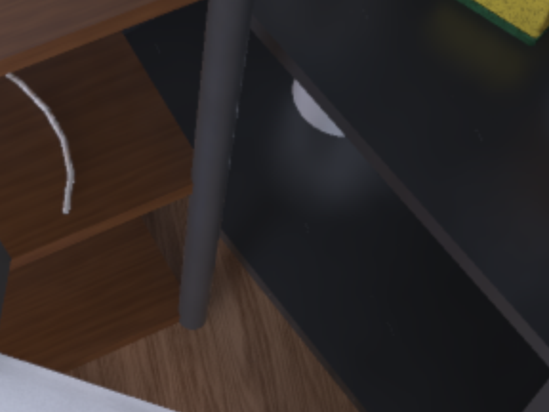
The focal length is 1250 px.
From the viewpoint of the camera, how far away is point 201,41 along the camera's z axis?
0.935 meters

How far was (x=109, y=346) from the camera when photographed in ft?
2.636

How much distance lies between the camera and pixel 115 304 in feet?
2.688

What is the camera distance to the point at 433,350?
0.827m

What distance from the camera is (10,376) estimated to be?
28.1 centimetres

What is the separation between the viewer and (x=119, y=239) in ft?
2.769

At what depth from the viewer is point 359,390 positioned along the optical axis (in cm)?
80.7

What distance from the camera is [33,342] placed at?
2.620 ft

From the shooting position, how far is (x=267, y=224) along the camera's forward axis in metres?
0.862
